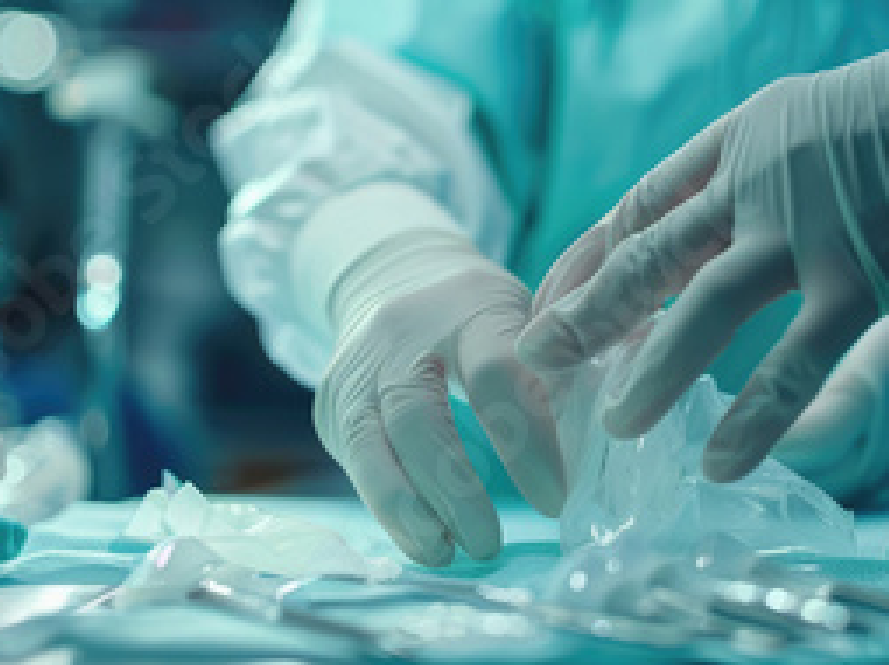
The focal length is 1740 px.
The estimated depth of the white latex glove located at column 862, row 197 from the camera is 61.0 centimetres.
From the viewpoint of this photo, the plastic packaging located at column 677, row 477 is 64.1 centimetres away.
